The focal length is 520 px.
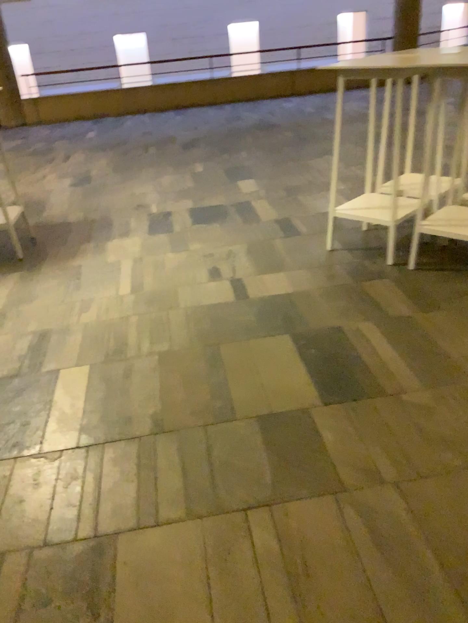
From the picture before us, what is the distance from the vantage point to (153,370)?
2527 mm

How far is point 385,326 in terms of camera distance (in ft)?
8.83

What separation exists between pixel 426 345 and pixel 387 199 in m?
1.44

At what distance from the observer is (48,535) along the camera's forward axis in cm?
173

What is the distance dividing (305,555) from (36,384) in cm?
153

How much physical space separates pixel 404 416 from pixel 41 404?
159cm

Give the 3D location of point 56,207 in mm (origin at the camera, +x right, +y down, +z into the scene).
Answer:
(-1695, -939, 4973)

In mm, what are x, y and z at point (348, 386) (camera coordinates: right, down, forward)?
(509, 363, 2285)

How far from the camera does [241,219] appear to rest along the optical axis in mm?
4336

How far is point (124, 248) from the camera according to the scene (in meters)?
3.98

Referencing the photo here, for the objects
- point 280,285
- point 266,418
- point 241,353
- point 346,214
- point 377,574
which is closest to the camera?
point 377,574

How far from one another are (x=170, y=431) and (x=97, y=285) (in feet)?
5.28

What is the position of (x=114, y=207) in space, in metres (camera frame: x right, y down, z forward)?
(-1.11, -0.92, 4.88)

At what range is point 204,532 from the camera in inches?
66.3

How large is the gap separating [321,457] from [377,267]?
1.72m

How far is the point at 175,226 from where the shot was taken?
431 centimetres

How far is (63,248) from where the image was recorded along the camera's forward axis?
4102 mm

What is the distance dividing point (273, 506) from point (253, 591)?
1.00ft

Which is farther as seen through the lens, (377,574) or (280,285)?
(280,285)

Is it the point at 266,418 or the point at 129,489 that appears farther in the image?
the point at 266,418

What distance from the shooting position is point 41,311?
10.4 feet

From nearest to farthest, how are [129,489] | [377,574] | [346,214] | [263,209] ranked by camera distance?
1. [377,574]
2. [129,489]
3. [346,214]
4. [263,209]

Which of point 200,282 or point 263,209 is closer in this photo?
point 200,282
